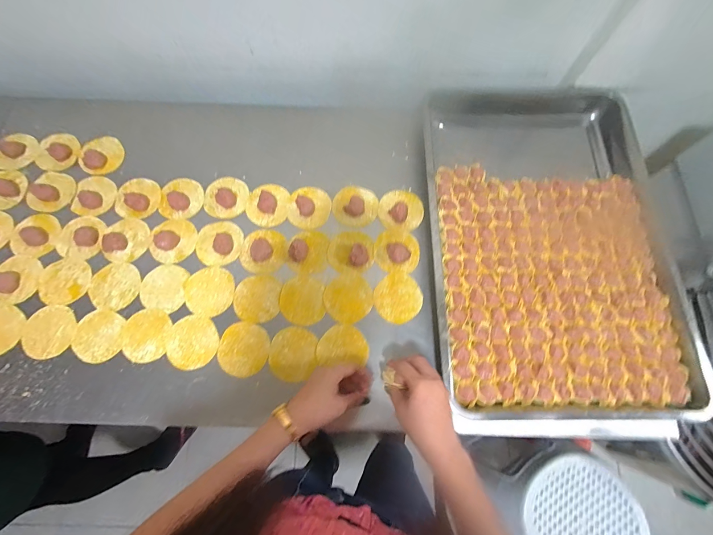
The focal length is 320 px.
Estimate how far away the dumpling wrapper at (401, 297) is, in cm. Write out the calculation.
Endpoints: (399, 270), (399, 324)
Physical span ≈ 9.2 cm
Apparent span = 324 − 270 = 54 px
Depth = focal length × physical span / apparent span = 320 × 9.2 / 54 = 54.5 cm
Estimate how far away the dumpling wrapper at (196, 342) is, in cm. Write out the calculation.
Endpoints: (191, 314), (191, 370)
Physical span ≈ 9.1 cm
Apparent span = 370 − 314 = 56 px
Depth = focal length × physical span / apparent span = 320 × 9.1 / 56 = 52.0 cm
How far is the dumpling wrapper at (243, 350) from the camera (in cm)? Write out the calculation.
Endpoints: (243, 321), (243, 378)
Physical span ≈ 9.1 cm
Apparent span = 378 − 321 = 57 px
Depth = focal length × physical span / apparent span = 320 × 9.1 / 57 = 51.1 cm
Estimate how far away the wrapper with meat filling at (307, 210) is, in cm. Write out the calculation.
Endpoints: (288, 209), (331, 209)
Physical span ≈ 8.0 cm
Apparent span = 331 − 288 = 43 px
Depth = focal length × physical span / apparent span = 320 × 8.0 / 43 = 59.5 cm
